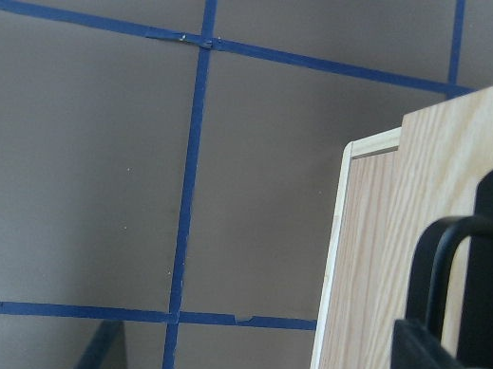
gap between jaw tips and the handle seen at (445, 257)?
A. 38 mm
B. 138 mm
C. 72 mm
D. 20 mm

C.

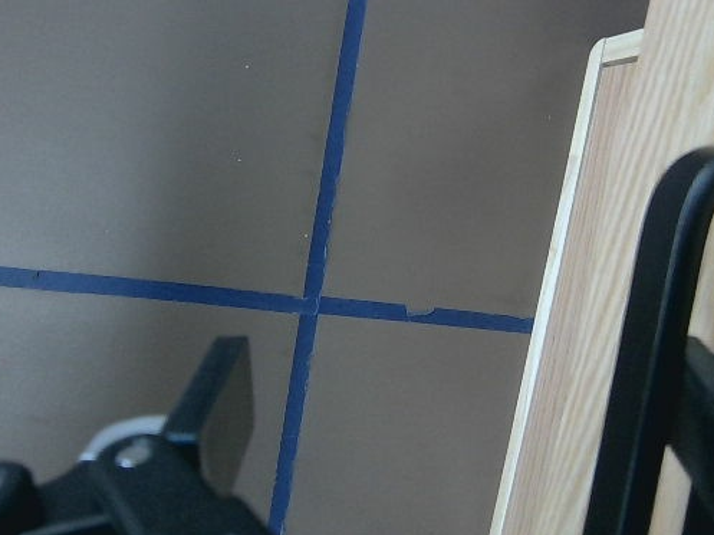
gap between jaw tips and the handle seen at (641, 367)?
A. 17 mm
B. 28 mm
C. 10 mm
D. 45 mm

D.

